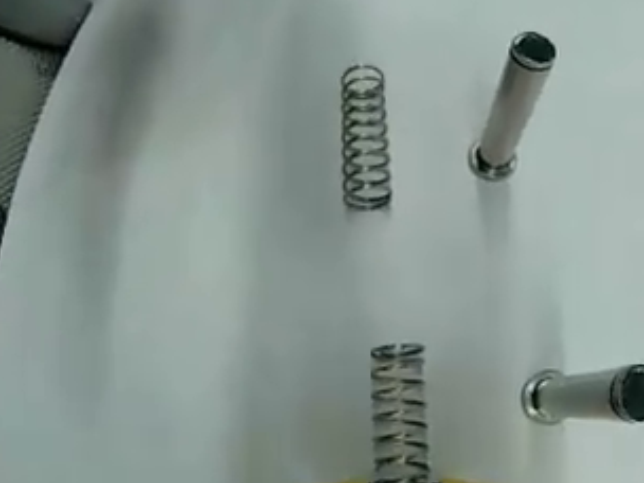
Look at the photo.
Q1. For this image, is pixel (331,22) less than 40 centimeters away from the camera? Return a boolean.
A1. true

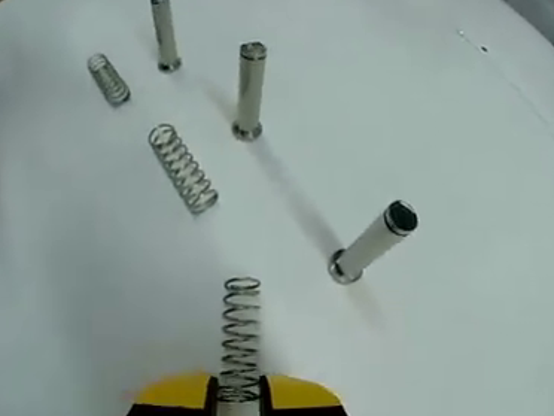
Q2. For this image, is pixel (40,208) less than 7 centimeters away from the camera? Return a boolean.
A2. false

